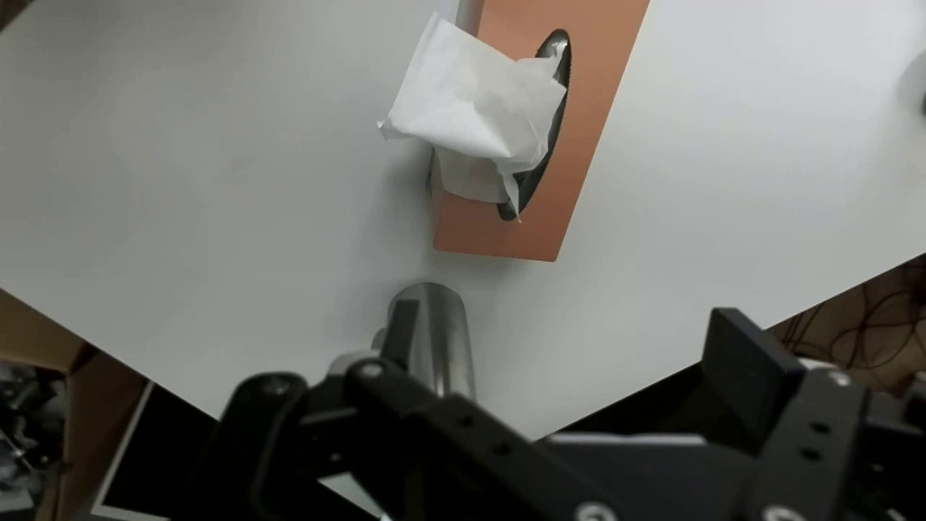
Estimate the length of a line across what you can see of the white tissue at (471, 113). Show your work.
Actual span ~ 10.1 cm
Opposite edges: (399, 89), (547, 139)
Span in pixels = sqrt((547 - 399)**2 + (139 - 89)**2) = 156 px
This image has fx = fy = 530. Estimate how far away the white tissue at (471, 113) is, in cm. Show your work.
Depth = focal length * actual span / span in pixels = 530 * 10.1 / 156 = 34.3 cm
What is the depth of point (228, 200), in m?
0.55
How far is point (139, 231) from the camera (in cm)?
56.0
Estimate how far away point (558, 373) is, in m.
0.77
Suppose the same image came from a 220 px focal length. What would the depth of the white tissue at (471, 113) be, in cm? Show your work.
Depth = focal length * actual span / span in pixels = 220 * 10.1 / 156 = 14.2 cm
